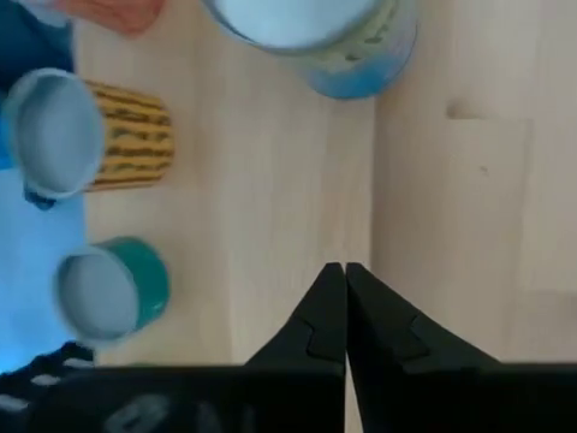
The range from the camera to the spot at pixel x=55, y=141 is 20.7 cm.
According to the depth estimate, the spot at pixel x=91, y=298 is 25.1 cm from the camera.
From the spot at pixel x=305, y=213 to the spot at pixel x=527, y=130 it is 13.6 cm.
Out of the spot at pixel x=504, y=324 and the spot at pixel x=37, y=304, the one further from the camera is the spot at pixel x=37, y=304.
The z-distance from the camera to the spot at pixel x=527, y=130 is 21.5 cm.
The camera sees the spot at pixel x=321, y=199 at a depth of 21.8 cm.
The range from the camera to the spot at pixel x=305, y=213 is 22.3 cm.
